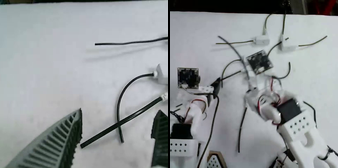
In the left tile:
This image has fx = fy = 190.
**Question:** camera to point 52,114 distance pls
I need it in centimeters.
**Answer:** approximately 22.3 centimeters

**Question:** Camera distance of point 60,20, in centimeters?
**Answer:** approximately 31.0 centimeters

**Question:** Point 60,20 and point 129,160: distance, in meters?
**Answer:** approximately 0.235 meters

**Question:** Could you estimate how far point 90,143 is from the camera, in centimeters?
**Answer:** approximately 20.3 centimeters

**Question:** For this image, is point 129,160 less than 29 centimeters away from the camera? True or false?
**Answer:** true

